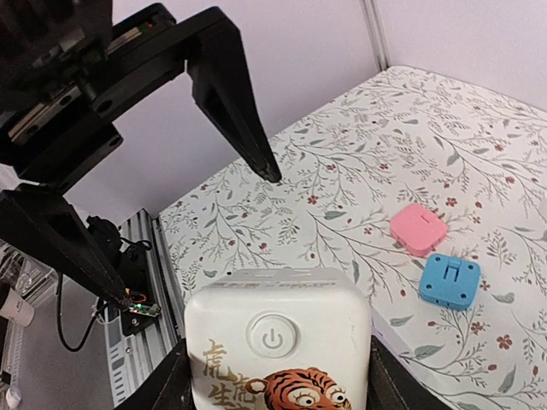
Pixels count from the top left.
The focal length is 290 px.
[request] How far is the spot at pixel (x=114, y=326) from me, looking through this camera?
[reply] 41.1 cm
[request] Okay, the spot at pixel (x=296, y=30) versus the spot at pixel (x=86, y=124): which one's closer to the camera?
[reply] the spot at pixel (x=86, y=124)
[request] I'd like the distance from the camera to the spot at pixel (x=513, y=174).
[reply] 32.5 cm
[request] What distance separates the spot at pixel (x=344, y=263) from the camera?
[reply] 35.2 cm
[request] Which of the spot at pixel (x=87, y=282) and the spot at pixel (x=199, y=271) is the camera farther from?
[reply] the spot at pixel (x=199, y=271)
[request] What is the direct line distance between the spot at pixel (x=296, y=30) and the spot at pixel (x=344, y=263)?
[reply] 51.9 cm
